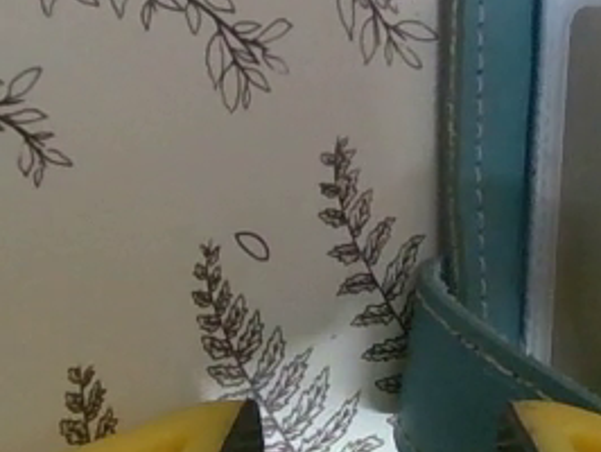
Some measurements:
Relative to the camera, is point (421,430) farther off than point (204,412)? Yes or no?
yes
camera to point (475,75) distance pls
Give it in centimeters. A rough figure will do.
11 cm
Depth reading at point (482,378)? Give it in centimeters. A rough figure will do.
10 cm
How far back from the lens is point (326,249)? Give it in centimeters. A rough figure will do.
11 cm
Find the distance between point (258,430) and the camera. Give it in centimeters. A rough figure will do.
10 cm
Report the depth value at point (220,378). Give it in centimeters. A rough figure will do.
10 cm
